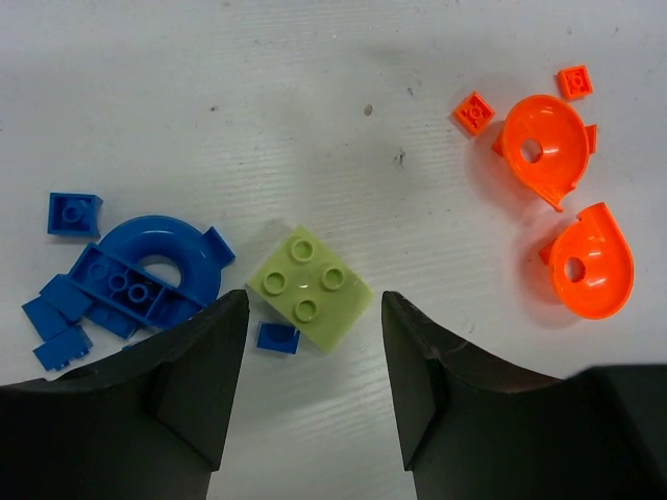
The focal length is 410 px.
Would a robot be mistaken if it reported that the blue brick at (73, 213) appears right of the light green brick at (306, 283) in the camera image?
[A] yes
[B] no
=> A
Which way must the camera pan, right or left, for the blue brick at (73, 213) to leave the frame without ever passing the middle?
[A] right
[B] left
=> A
